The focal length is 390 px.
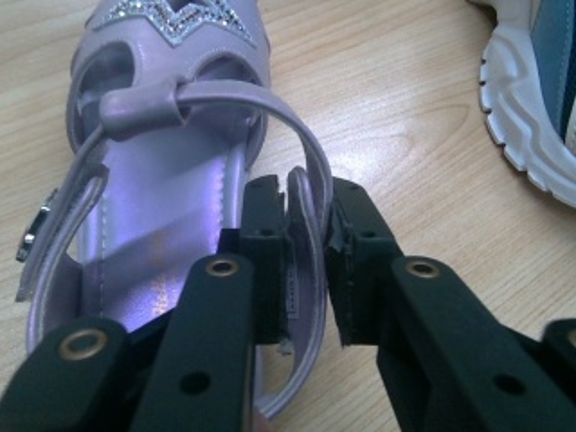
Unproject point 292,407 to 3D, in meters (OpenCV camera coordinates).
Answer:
(0.001, 0.062, 0.126)

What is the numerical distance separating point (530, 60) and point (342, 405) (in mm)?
164

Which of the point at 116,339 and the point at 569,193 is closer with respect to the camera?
the point at 116,339

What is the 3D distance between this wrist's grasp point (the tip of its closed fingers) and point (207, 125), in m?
0.05

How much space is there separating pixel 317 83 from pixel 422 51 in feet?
0.21

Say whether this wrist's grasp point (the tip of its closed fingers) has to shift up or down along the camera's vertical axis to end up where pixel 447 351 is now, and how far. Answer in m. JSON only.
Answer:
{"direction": "down", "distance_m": 0.017}

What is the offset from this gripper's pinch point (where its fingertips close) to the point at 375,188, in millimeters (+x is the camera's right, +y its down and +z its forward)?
(30, -14, 52)

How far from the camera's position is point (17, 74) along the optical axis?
15.2 centimetres

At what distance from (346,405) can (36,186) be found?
0.433 ft

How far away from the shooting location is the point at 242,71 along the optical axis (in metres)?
0.10

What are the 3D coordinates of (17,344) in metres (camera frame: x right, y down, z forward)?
(-0.084, 0.040, 0.117)

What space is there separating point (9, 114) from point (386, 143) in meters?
0.15

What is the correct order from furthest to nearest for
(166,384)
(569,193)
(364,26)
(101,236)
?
(364,26) → (569,193) → (101,236) → (166,384)

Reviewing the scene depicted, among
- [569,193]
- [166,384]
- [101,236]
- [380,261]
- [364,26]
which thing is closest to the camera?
[166,384]

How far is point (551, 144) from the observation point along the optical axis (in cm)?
16.5

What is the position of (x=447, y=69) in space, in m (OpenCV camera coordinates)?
(0.081, -0.075, 0.201)

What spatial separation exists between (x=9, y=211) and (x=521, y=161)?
8.13 inches

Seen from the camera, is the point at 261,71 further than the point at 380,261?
Yes

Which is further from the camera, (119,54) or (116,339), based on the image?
(119,54)

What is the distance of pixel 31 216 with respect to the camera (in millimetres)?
132

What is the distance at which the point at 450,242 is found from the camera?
0.530 feet

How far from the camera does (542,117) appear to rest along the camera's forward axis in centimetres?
16.7

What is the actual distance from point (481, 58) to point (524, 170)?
0.231 ft

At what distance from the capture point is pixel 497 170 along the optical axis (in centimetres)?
18.2

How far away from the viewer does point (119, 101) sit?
7.2 cm

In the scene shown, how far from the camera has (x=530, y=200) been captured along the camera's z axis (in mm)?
179

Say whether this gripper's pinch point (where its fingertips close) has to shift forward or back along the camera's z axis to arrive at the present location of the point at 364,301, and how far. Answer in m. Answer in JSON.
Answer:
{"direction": "back", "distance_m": 0.031}
